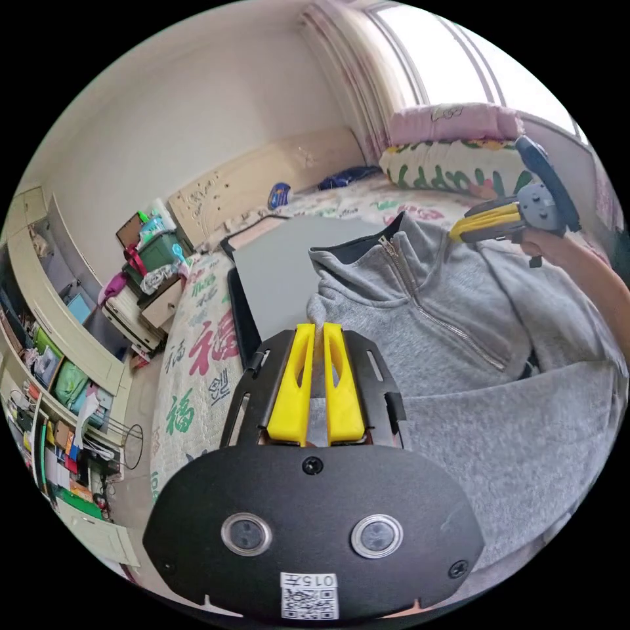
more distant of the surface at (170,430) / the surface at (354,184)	surface at (354,184)
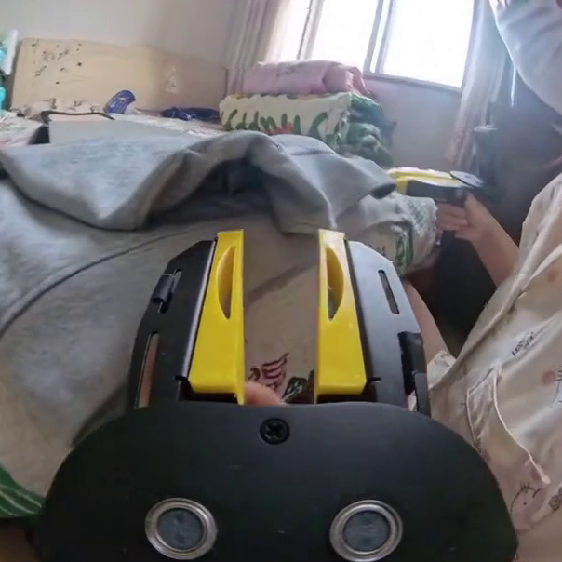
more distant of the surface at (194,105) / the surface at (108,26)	surface at (194,105)
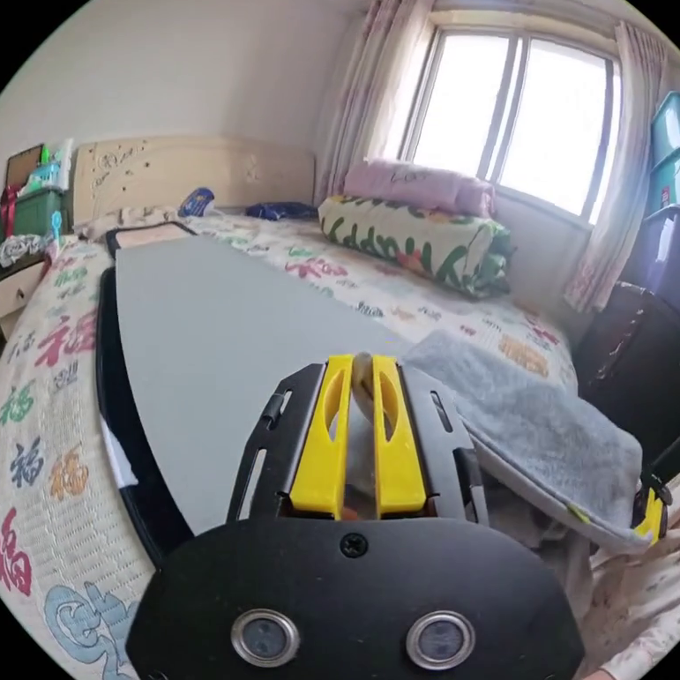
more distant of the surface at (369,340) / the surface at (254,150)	surface at (254,150)
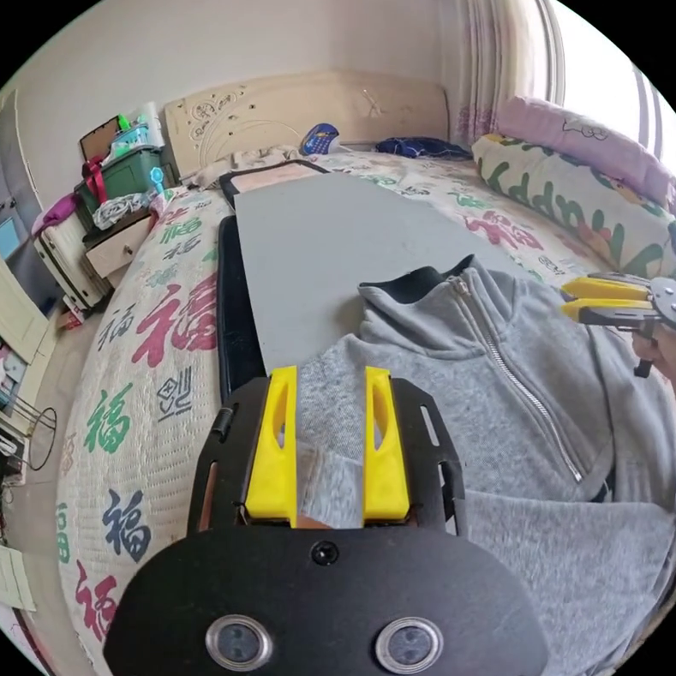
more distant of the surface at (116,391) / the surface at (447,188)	surface at (447,188)
